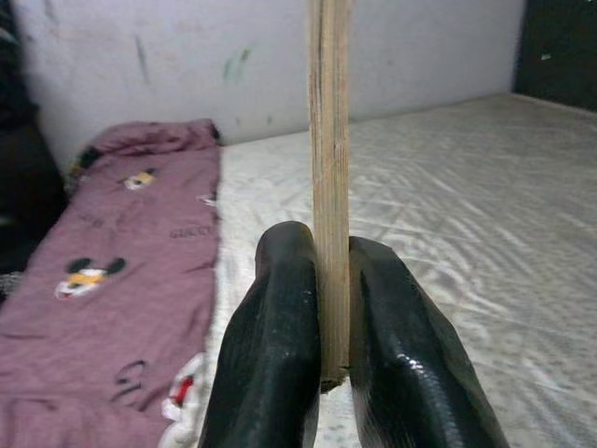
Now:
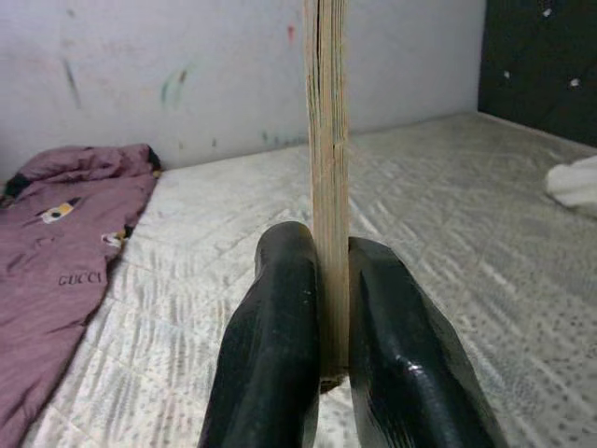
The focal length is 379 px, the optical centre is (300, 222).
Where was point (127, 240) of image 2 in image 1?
[216, 202]
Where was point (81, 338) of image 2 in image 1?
[213, 277]
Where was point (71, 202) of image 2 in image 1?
[148, 171]
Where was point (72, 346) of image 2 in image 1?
[211, 282]
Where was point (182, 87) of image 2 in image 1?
[244, 64]
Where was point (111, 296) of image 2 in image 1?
[223, 246]
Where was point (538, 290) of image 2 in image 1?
out of view
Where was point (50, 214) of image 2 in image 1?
[132, 181]
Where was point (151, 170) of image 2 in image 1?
[215, 144]
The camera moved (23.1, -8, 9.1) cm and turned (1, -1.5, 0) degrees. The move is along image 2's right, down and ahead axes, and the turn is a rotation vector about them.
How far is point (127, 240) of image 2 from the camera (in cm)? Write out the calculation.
Same point in image 1: (216, 202)
Lens distortion: small
Without the rotation = (216, 202) rotated by (-1, 1.5, 0) degrees = (226, 209)
Parallax in x = 226 − 127 = 99 px
Pixels from centre = 226 − 300 = -74 px
Depth = (focal length × move right − pixels from centre × move ahead) / parallax = (379 × 23.1 − (-74) × 9.1) / 99 = (8754.9 − (-673.4)) / 99 = 9428.3 / 99 = 95.2 cm
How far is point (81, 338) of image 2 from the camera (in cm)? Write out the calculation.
Same point in image 1: (213, 277)
Lens distortion: small
Without the rotation = (213, 277) rotated by (-1, 1.5, 0) degrees = (223, 283)
Parallax in x = 223 − 81 = 142 px
Pixels from centre = 223 − 300 = -77 px
Depth = (focal length × move right − pixels from centre × move ahead) / parallax = (379 × 23.1 − (-77) × 9.1) / 142 = (8754.9 − (-700.7)) / 142 = 9455.6 / 142 = 66.6 cm
